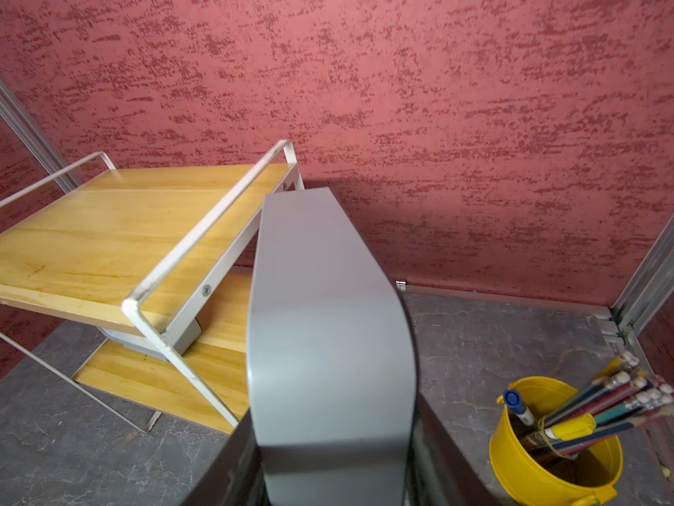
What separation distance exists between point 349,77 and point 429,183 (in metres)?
0.192

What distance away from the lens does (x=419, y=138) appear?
41.7 cm

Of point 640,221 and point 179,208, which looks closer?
point 179,208

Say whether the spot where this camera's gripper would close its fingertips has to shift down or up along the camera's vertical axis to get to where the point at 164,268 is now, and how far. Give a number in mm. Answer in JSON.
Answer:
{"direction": "up", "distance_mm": 41}

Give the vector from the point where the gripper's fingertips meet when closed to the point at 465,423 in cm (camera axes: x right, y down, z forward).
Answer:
(17.9, 17.4, 30.6)

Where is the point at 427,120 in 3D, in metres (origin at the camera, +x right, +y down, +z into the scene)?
(0.129, -0.175, 0.399)

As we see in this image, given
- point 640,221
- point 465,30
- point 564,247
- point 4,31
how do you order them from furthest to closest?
1. point 4,31
2. point 564,247
3. point 640,221
4. point 465,30

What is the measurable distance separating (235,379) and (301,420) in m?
0.303

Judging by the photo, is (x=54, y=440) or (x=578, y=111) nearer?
(x=578, y=111)

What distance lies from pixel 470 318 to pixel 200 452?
0.487 meters

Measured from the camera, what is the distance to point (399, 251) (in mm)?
569

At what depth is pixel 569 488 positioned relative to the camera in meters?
0.261

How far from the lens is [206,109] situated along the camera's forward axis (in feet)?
1.597

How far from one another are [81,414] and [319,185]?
0.573 meters

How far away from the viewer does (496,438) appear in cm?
34.7

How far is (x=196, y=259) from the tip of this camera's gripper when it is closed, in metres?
0.160

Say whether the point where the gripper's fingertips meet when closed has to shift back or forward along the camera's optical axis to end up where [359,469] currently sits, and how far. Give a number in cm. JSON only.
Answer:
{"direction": "back", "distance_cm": 2.5}

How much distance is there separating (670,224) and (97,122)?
1.000 m

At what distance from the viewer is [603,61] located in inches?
12.18

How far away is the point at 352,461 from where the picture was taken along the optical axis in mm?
70

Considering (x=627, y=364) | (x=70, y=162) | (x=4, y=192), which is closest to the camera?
(x=627, y=364)

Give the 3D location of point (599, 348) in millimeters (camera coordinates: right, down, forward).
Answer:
(406, 138, 439)

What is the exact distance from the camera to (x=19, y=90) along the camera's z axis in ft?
1.939

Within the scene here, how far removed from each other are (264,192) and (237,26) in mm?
278

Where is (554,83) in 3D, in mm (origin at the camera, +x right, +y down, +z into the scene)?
(260, -188, 333)

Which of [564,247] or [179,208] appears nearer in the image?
[179,208]

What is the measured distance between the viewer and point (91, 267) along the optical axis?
0.225m
